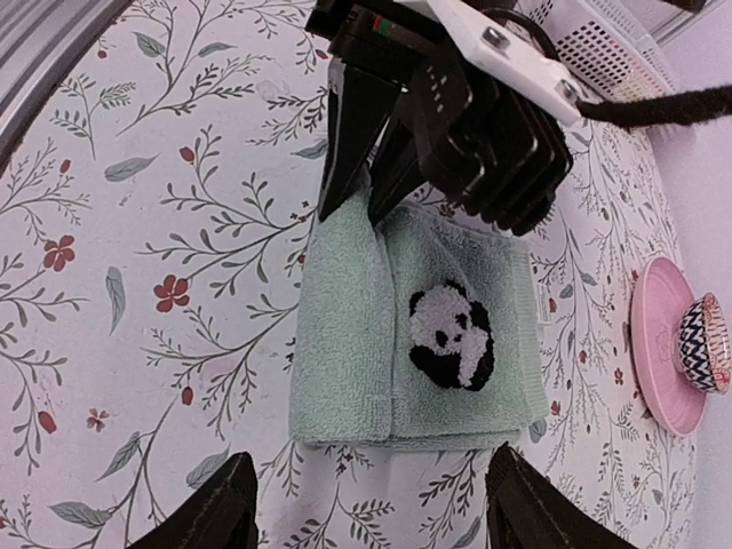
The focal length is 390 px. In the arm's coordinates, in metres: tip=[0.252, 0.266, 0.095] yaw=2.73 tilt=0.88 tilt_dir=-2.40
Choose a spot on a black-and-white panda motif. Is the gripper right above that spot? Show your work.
Black-and-white panda motif: at (448, 326)
Spot straight below the gripper: (289, 442)
Error right in the picture ≈ 0.076 m
Error up in the picture ≈ 0.057 m
Picture right, in the arm's axes = (cos(yaw), sin(yaw)) = (cos(2.73), sin(2.73)) = (-0.916, 0.400)
Picture up, in the arm's axes = (-sin(yaw), cos(yaw)) = (-0.400, -0.916)
Move = error right × picture right + error up × picture up = 0.076 × (-0.916, 0.400) + 0.057 × (-0.400, -0.916) = (-0.092, -0.022) m
New position = tip + move = (0.252, 0.266) + (-0.092, -0.022) = (0.160, 0.244) m
Distance to move = √((-0.092)² + (-0.022)²) = 0.095 m
Lined up (within 0.02 m)? 0.095 ≥ 0.02, so no
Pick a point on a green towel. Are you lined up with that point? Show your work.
Green towel: at (359, 391)
Spot straight below the gripper: (289, 442)
Error right in the picture ≈ 0.018 m
Error up in the picture ≈ 0.023 m
Picture right, in the arm's axes = (cos(yaw), sin(yaw)) = (cos(2.73), sin(2.73)) = (-0.916, 0.400)
Picture up, in the arm's axes = (-sin(yaw), cos(yaw)) = (-0.400, -0.916)
Move = error right × picture right + error up × picture up = 0.018 × (-0.916, 0.400) + 0.023 × (-0.400, -0.916) = (-0.026, -0.014) m
New position = tip + move = (0.252, 0.266) + (-0.026, -0.014) = (0.226, 0.252) m
Distance to move = √((-0.026)² + (-0.014)²) = 0.030 m
Lined up (within 0.02 m)? 0.030 ≥ 0.02, so no
